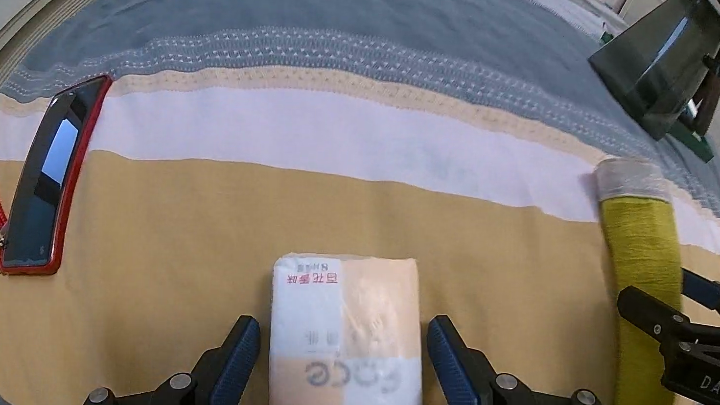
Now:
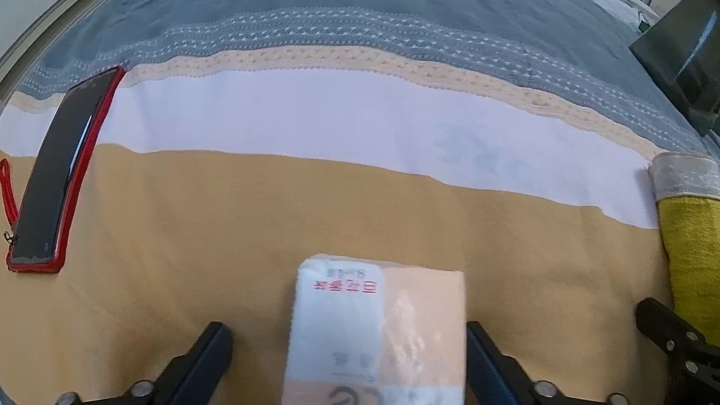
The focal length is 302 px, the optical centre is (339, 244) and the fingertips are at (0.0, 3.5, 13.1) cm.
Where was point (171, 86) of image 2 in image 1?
[160, 100]
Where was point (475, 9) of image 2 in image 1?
[436, 29]
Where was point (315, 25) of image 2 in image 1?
[293, 46]
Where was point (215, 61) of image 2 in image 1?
[201, 77]
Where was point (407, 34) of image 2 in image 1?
[374, 56]
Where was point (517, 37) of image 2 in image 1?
[474, 57]
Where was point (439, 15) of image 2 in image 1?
[403, 36]
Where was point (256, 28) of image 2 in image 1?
[239, 46]
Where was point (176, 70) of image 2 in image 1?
[166, 84]
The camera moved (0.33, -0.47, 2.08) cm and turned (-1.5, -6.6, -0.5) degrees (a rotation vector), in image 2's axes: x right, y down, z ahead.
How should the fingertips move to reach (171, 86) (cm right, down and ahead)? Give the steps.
In image 1: (160, 100)
Lens distortion: too large to triangulate
Estimated depth ≈ 13.6 cm
Right of the camera ≈ -9.7 cm
Down from the camera ≈ -9.1 cm
From the fingertips = (right, down, depth) - fingertips = (-9.7, -9.1, 13.6) - (0.0, 3.5, 13.1) = (-9.7, -12.6, 0.5) cm
Would closing now pinch that exact spot? no
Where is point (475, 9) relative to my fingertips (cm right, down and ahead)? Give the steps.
In image 1: (436, 29)
Lens distortion: too large to triangulate
Estimated depth ≈ 15.5 cm
Right of the camera ≈ 10.0 cm
Down from the camera ≈ -17.4 cm
From the fingertips = (right, down, depth) - fingertips = (10.0, -17.4, 15.5) - (0.0, 3.5, 13.1) = (10.0, -20.9, 2.4) cm
Would closing now pinch that exact spot? no
